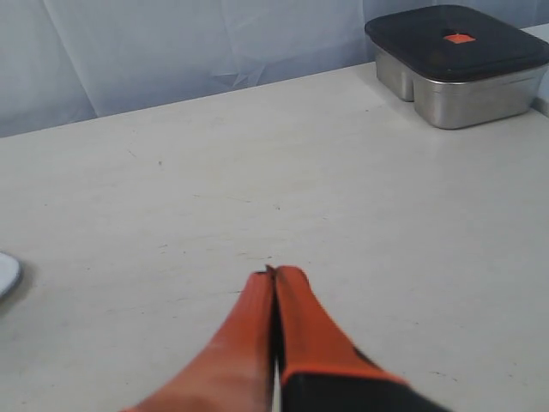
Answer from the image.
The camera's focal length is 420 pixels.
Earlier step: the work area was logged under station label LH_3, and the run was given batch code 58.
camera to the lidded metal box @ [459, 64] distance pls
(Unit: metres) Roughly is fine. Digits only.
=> 0.46
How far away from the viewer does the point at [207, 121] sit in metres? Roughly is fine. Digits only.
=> 0.59
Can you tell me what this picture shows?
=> A reddish-orange gripper points out over a pale, mostly bare tabletop, with a dark-lidded metal container at the upper right, part of a round whitish object at the left edge and a light sheet along the back.
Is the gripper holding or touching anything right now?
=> No, the gripper doesn't appear to be holding anything.
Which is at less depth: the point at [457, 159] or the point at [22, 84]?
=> point at [457, 159]
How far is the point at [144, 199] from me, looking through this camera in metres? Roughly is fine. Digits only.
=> 0.46
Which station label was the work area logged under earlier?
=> The work area was logged under station label LH_3.
